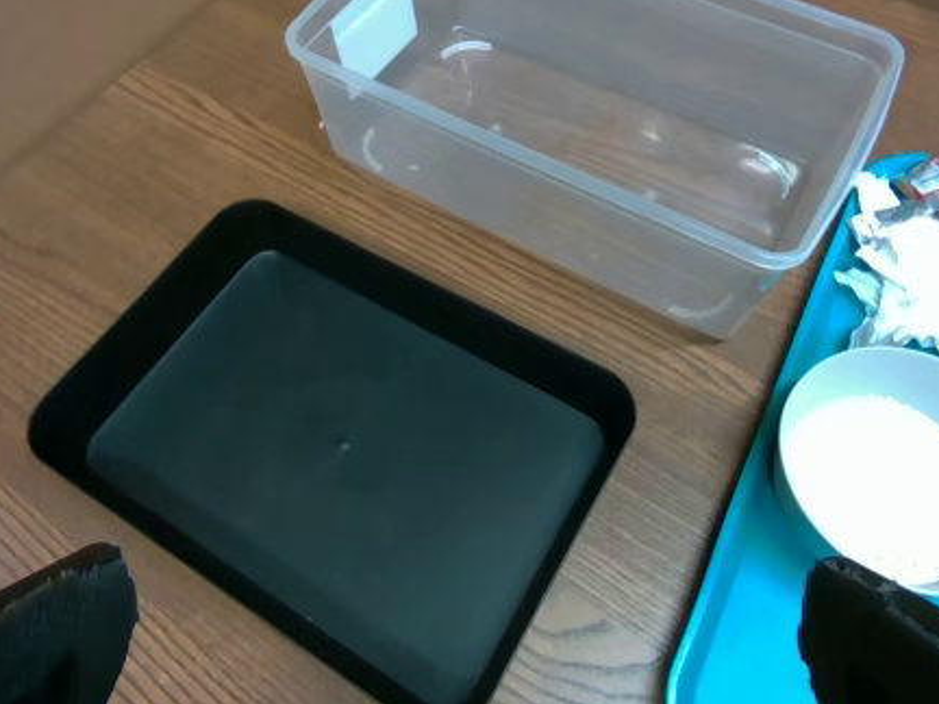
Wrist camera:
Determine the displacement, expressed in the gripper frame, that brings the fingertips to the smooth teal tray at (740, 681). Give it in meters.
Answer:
0.126 to the right, 0.215 down and 0.151 forward
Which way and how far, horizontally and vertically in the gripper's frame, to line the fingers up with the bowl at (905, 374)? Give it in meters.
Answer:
0.223 to the right and 0.105 down
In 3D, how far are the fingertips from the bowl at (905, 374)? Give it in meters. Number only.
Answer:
0.347
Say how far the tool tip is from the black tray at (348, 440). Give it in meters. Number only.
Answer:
0.304
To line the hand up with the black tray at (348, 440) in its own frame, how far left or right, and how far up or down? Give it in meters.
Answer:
0.067 to the left and 0.152 down
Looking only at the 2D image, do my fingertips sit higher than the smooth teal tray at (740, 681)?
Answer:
yes
